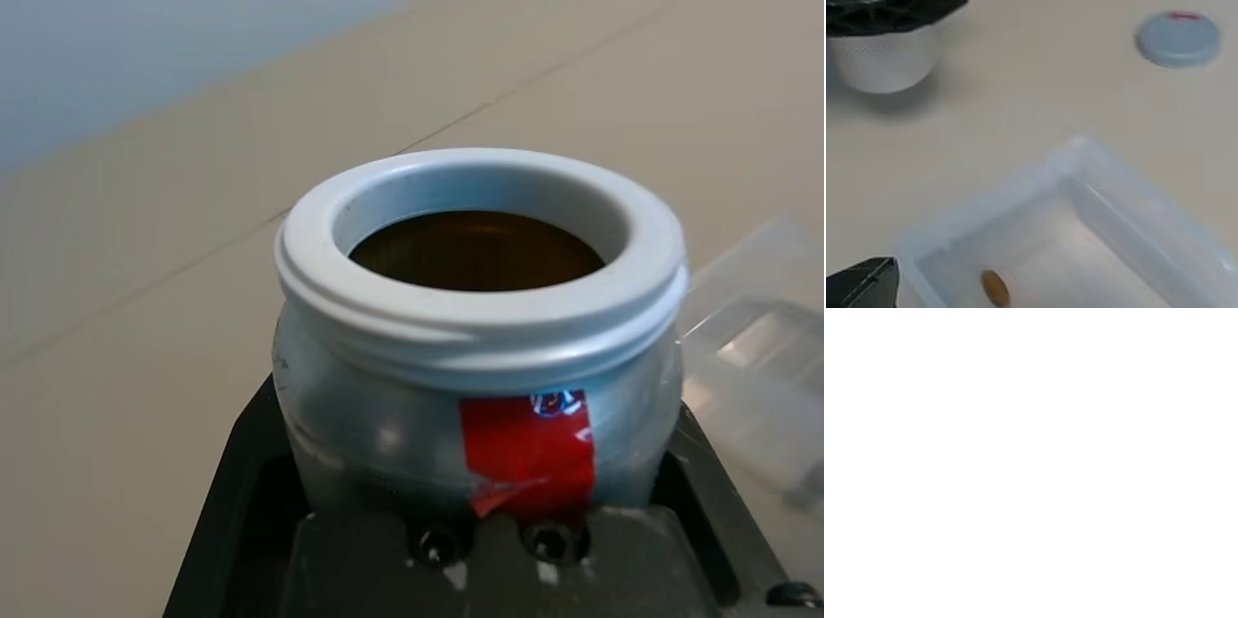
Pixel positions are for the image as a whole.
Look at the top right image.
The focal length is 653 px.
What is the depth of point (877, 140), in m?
0.36
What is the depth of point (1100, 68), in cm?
39.1
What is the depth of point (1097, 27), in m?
0.42
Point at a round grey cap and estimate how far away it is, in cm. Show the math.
Pixel: (1177, 41)
Edge pixels: (1135, 39), (1220, 39)
Size in the image = 1220 - 1135 = 85 px
Actual size ~ 5.1 cm
Depth = focal length * actual size / size in the image = 653 * 5.1 / 85 = 39.2 cm
